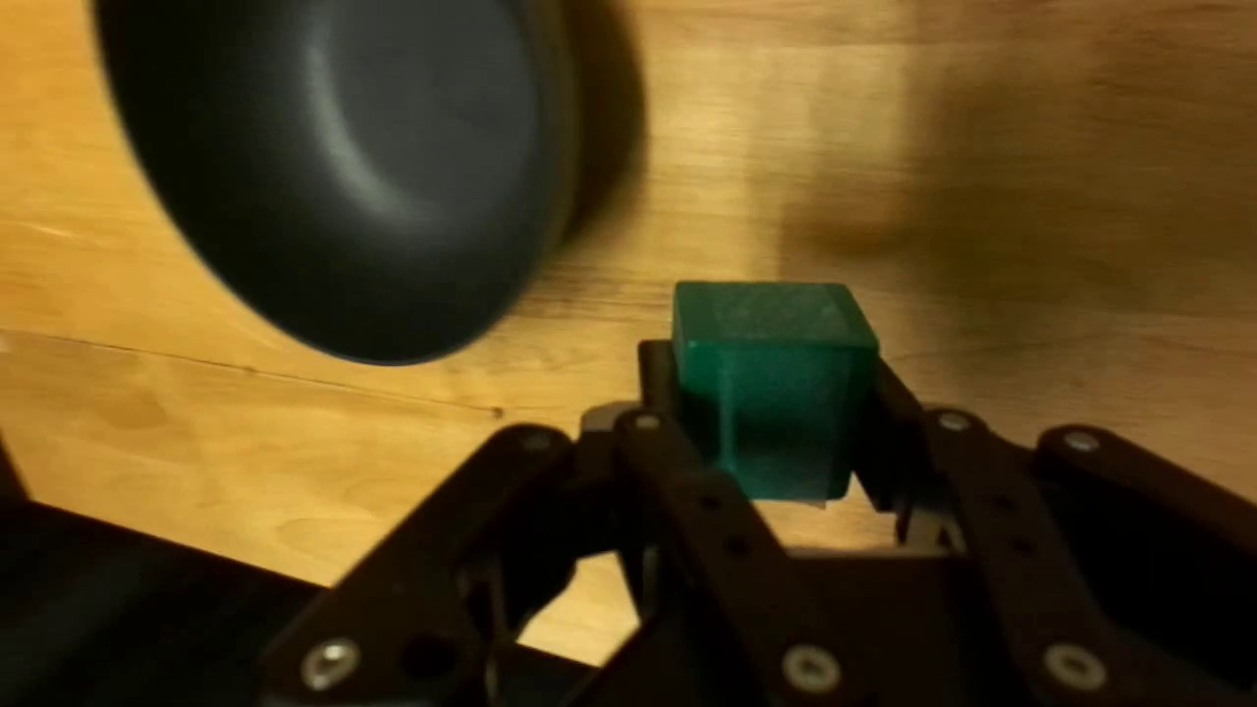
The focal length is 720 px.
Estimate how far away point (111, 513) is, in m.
0.533
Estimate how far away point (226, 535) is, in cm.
48.7
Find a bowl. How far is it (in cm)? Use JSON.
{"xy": [423, 146], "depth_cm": 29.9}
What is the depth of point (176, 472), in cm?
48.0
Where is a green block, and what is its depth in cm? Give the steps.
Pixel: (776, 392)
Opposite edges: (776, 282), (776, 500)
Span in the image = 500 - 282 = 218 px
Physical span ~ 4.7 cm
Distance = focal length * physical span / span in the image = 720 * 4.7 / 218 = 15.5 cm
